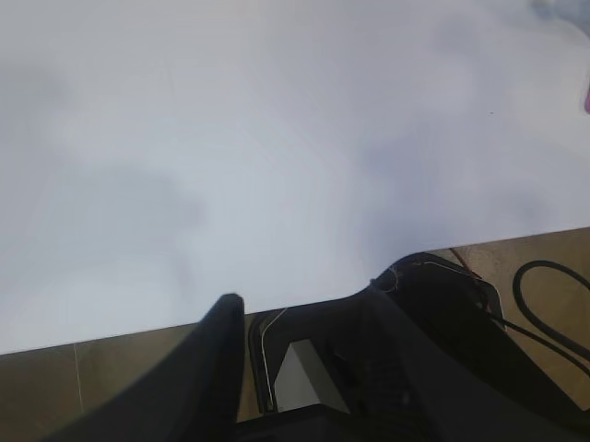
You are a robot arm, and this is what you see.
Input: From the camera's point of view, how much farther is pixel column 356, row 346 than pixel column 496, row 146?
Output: The difference in camera distance, pixel column 356, row 346 minus pixel column 496, row 146, is 577 millimetres.
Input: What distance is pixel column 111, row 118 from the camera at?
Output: Pixel column 111, row 118 lies at roughly 323 millimetres from the camera.
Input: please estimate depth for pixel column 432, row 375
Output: In this image, the depth of pixel column 432, row 375 is roughly 79 millimetres.
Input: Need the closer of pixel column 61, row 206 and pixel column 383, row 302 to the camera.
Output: Of pixel column 61, row 206 and pixel column 383, row 302, the camera is closer to pixel column 383, row 302.
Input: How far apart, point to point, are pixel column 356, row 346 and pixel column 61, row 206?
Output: Pixel column 61, row 206 lies at a distance from pixel column 356, row 346 of about 746 millimetres.
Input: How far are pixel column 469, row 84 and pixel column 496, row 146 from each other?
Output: Pixel column 469, row 84 and pixel column 496, row 146 sit about 54 millimetres from each other.
